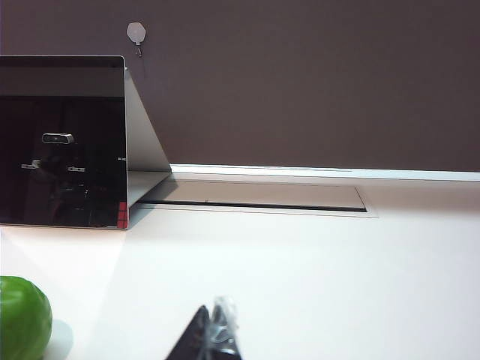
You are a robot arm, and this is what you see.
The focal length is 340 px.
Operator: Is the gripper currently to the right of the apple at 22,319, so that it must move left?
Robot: yes
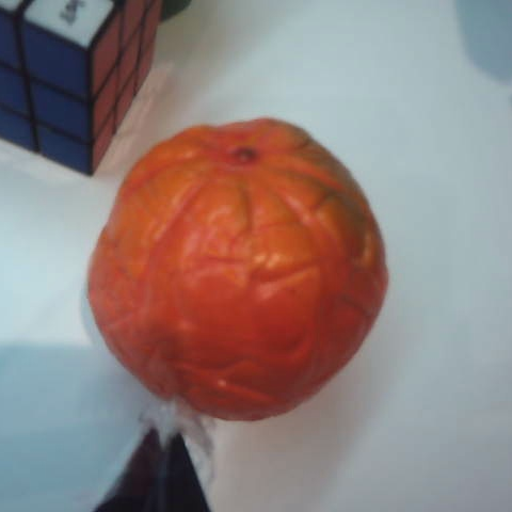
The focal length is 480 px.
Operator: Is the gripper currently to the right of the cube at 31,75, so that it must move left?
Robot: yes
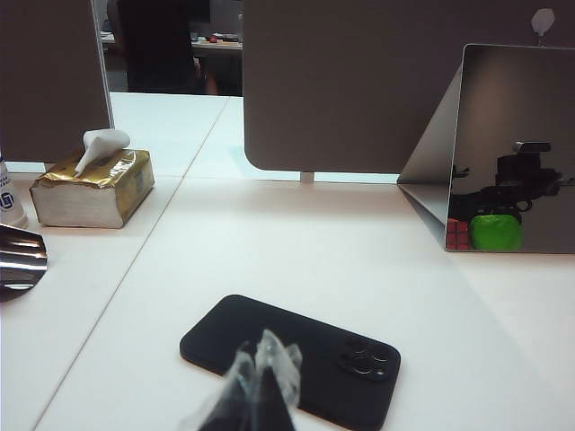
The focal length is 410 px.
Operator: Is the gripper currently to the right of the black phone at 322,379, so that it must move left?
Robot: no
